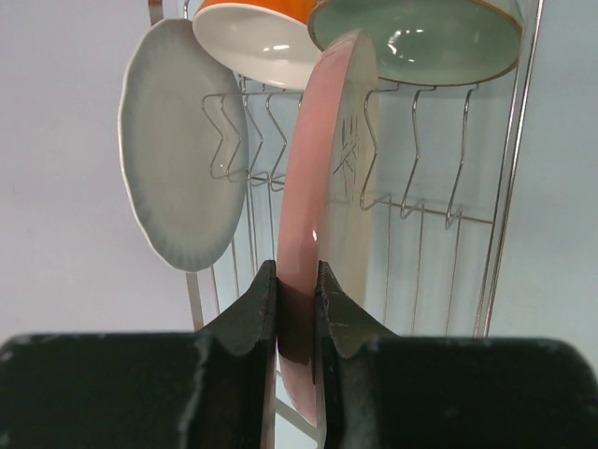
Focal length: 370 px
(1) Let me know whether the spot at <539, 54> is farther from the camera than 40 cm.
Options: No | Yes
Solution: No
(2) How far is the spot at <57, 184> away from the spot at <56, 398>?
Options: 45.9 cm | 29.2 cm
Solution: 45.9 cm
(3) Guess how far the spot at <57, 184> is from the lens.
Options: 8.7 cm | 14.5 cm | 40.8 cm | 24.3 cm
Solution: 40.8 cm
